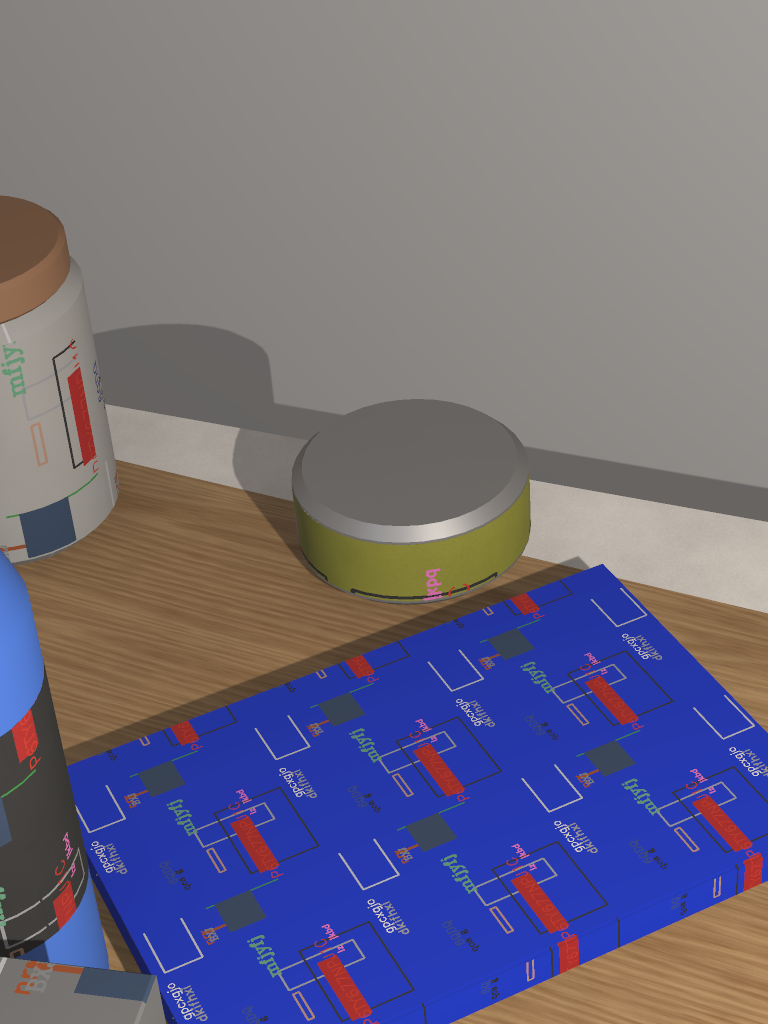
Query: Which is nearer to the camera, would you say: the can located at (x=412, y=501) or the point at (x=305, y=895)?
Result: Depth-wise, of the can located at (x=412, y=501) and the point at (x=305, y=895), the nearer is the point at (x=305, y=895).
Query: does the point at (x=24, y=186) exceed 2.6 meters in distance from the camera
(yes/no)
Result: no
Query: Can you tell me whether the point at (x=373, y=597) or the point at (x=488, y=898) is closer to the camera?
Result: Comparing the point at (x=373, y=597) with the point at (x=488, y=898), the nearer to the camera is the point at (x=488, y=898).
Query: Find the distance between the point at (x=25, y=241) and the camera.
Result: The distance between the lens and the point at (x=25, y=241) is 0.708 meters.
